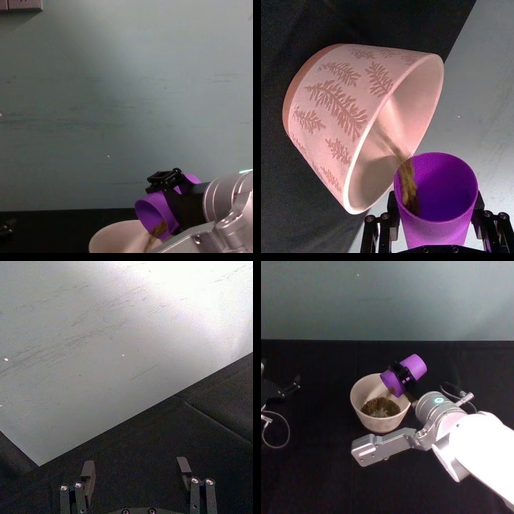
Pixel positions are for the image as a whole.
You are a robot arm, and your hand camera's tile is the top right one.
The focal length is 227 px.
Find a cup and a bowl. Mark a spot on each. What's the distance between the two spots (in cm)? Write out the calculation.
Cup: at (436, 201), depth: about 16.9 cm
Bowl: at (333, 103), depth: about 13.2 cm
Gap across the image: about 9.5 cm
Depth gap = 16.9 - 13.2 = 3.7 cm
Total distance = sqrt(gap across the image^2 + depth gap^2) = sqrt(9.5^2 + 3.7^2) = 10.2 cm
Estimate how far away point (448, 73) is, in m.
0.761
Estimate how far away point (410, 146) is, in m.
0.241
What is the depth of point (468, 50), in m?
0.751
